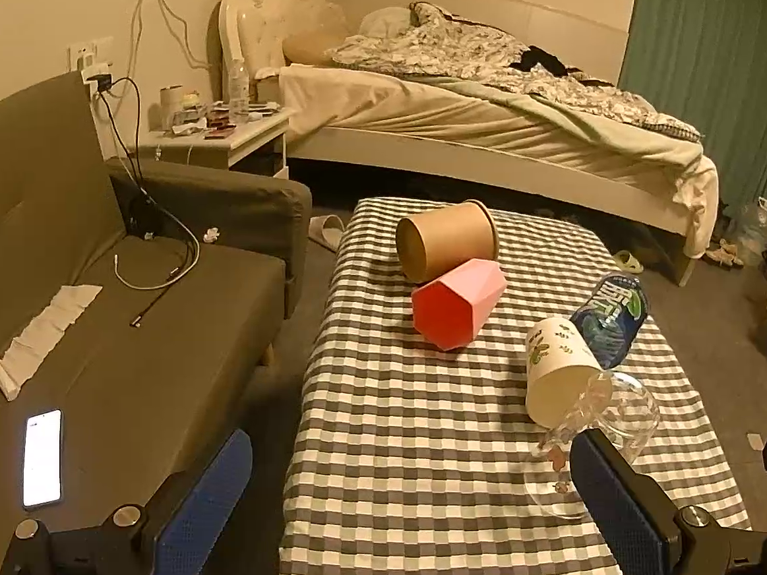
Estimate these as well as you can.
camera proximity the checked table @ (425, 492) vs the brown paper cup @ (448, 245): the checked table
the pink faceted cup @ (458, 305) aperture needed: 2 inches
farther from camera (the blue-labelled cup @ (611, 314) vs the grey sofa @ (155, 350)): the grey sofa
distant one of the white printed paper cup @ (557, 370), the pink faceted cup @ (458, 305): the pink faceted cup
